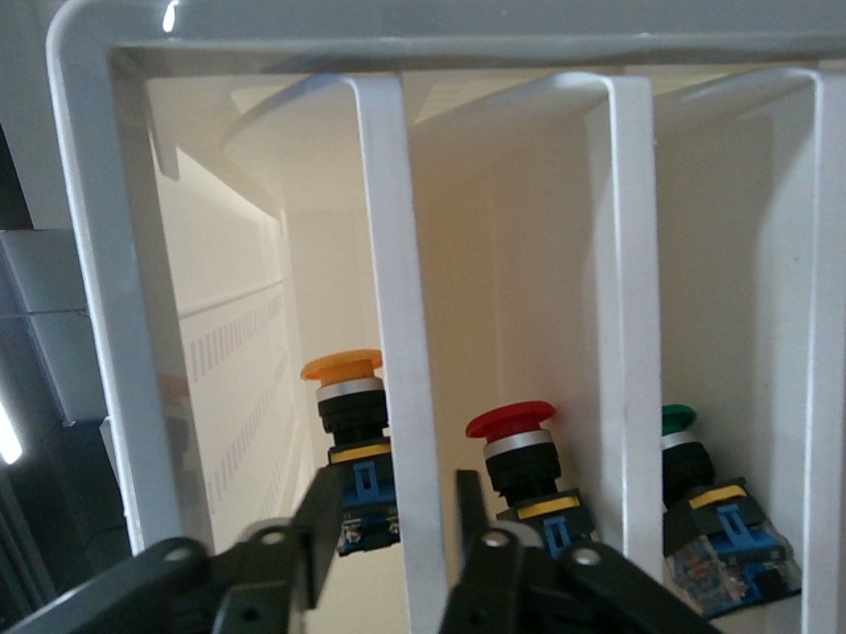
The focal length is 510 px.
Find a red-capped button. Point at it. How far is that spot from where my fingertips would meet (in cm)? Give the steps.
Where the fingertips would meet: pixel (395, 516), depth ≈ 16.4 cm
Red-capped button: pixel (506, 422), depth ≈ 20.4 cm
Forward = object depth - fingertip depth = 20.4 - 16.4 = 4.0 cm
Right of the fingertips ≈ 4.2 cm
Down from the fingertips ≈ -2.3 cm
Straight-line distance = sqrt(forward^2 + right^2 + down^2) = sqrt(4.0^2 + 4.2^2 + (-2.3)^2) = 6.2 cm
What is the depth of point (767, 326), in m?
0.18
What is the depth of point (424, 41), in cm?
12.0
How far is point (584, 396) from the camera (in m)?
0.18
